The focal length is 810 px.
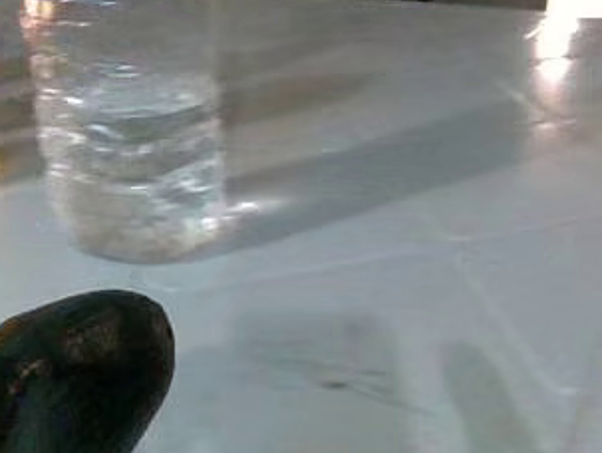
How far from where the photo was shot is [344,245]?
262 millimetres

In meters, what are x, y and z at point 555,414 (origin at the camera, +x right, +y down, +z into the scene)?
(0.058, 0.043, 0.179)

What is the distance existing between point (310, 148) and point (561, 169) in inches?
4.28

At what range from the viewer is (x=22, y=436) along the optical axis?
0.07 m

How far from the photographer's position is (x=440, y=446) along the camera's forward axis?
17.2 centimetres

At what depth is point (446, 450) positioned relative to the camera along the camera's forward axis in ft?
0.56

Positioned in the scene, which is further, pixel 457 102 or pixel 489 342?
pixel 457 102

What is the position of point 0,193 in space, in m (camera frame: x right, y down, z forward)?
(-0.117, -0.012, 0.317)

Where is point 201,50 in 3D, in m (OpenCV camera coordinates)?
(-0.030, -0.053, 0.251)

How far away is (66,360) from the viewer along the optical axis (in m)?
0.08

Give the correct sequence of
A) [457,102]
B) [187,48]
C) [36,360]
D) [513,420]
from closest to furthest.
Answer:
[36,360], [513,420], [187,48], [457,102]

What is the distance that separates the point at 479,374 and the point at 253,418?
0.06 metres

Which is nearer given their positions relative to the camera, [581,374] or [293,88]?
[581,374]

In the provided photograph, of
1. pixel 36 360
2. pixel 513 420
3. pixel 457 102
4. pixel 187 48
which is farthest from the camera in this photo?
pixel 457 102

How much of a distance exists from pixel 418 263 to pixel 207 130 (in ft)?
0.26

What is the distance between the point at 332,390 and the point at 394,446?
0.080ft

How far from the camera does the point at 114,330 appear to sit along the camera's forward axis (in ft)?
0.30

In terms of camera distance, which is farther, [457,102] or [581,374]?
[457,102]

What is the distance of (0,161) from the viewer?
0.35 m

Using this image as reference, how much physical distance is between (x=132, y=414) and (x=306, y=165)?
0.830 ft

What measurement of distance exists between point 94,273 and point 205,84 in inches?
2.71

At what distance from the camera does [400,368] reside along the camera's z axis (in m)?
0.20

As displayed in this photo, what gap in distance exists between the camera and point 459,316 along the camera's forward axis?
21.9 cm
